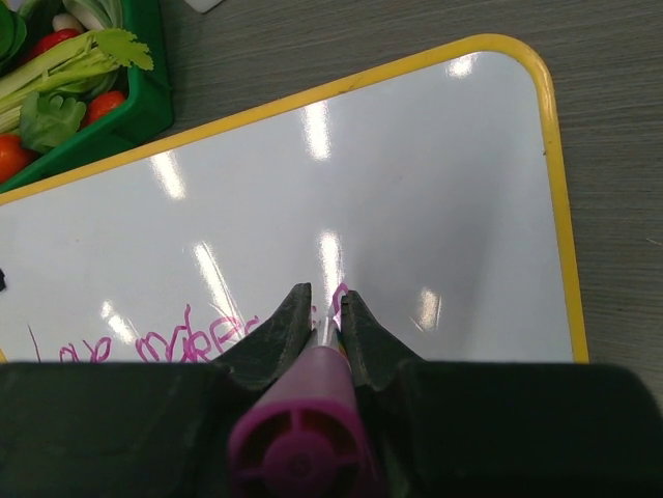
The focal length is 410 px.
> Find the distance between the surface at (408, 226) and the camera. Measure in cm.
17.6
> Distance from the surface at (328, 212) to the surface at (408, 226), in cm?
3.6
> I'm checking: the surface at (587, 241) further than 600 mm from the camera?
no
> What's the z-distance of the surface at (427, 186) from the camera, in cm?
16.9
